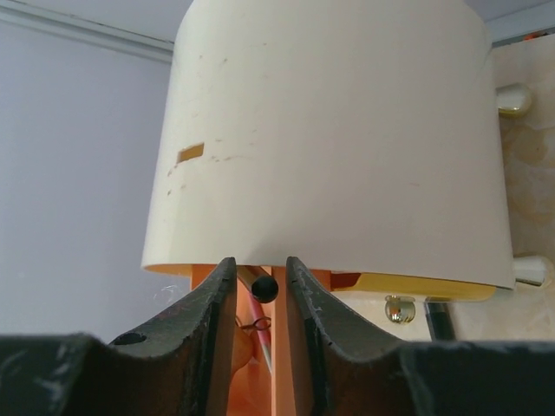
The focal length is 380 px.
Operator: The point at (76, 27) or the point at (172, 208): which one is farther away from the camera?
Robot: The point at (76, 27)
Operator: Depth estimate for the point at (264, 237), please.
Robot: 157 mm
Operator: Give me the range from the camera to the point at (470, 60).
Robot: 214 mm
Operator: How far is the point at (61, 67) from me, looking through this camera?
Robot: 603 mm
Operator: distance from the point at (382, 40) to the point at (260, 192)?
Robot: 97 mm
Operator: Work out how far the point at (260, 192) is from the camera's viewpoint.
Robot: 163 mm
